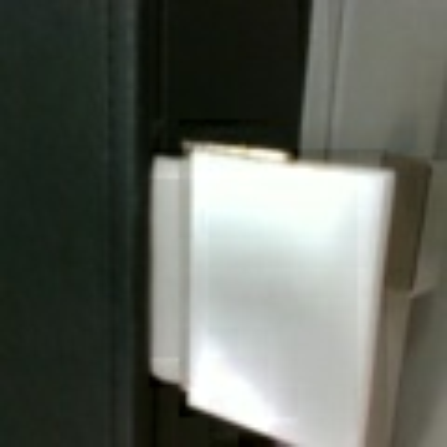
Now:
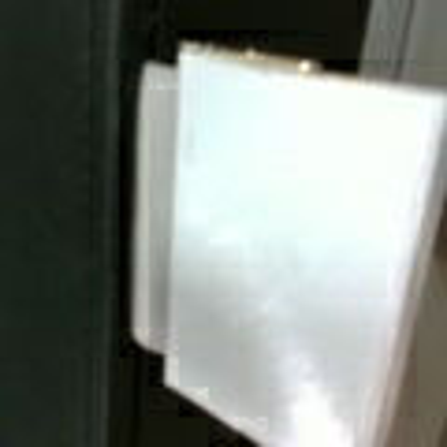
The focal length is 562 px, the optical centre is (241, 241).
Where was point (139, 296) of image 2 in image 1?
[157, 338]
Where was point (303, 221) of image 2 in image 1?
[293, 264]
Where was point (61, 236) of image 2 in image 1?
[82, 298]
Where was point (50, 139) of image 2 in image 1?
[69, 220]
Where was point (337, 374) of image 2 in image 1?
[328, 371]
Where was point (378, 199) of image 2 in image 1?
[345, 244]
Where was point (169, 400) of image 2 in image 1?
[181, 426]
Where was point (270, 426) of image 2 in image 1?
[280, 421]
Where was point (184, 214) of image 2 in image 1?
[198, 268]
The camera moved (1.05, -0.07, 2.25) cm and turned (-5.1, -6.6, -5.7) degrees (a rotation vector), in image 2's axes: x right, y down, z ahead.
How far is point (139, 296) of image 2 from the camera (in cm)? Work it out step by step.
Match in image 1: (157, 338)
Lens distortion: small
With the camera's turn undone = (157, 338) rotated by (5.1, 6.6, 5.7) degrees = (216, 281)
Shift in x = 216 - 139 = 77 px
Pixels from centre = 216 - 241 = -25 px
Depth = (focal length * move right - pixels from centre * move ahead) / shift = (562 * 1.05 - (-25) * 2.25) / 77 = (590.1 - (-56.25)) / 77 = 646.35 / 77 = 8.4 cm
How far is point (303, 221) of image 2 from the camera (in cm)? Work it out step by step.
Match in image 1: (293, 264)
Lens distortion: small
With the camera's turn undone = (293, 264) rotated by (5.1, 6.6, 5.7) degrees = (359, 222)
Shift in x = 359 - 303 = 56 px
Pixels from centre = 359 - 241 = 118 px
Depth = (focal length * move right - pixels from centre * move ahead) / shift = (562 * 1.05 - 118 * 2.25) / 56 = (590.1 - 265.5) / 56 = 324.6 / 56 = 5.8 cm
